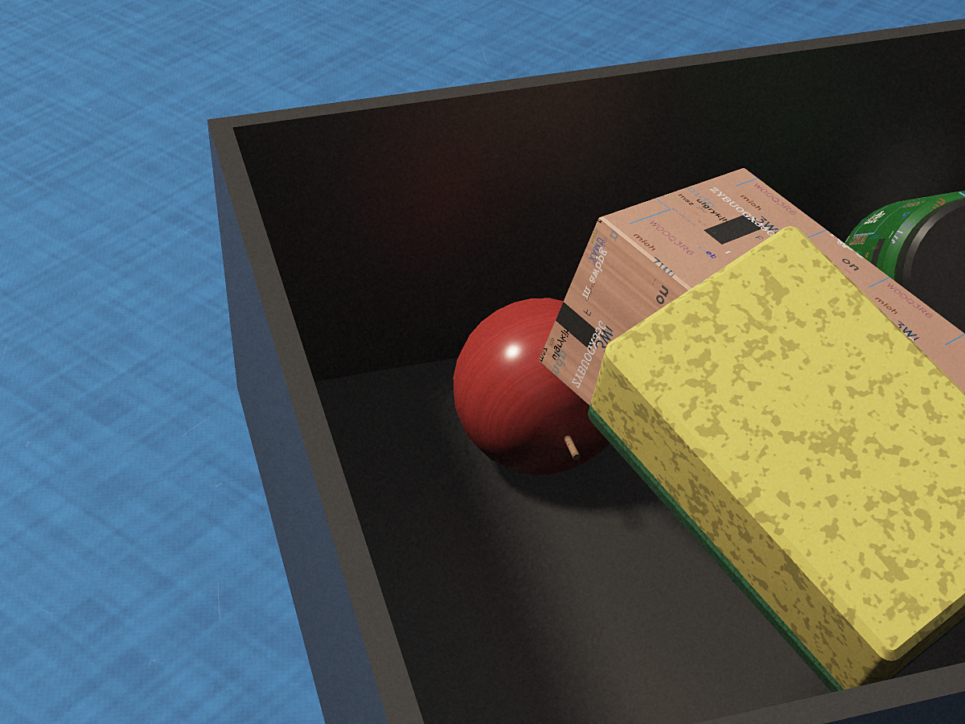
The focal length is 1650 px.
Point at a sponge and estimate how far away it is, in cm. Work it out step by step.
Location: (802, 454)
Edge pixels: (707, 552), (927, 356)
Apparent size = sqrt((927 - 707)^2 + (552 - 356)^2) = 295 px
True size ≈ 7.8 cm
Depth = focal length * true size / apparent size = 1650 * 7.8 / 295 = 43.6 cm
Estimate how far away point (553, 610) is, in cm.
54.9
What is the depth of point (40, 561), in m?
0.570
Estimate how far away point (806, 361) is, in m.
0.433
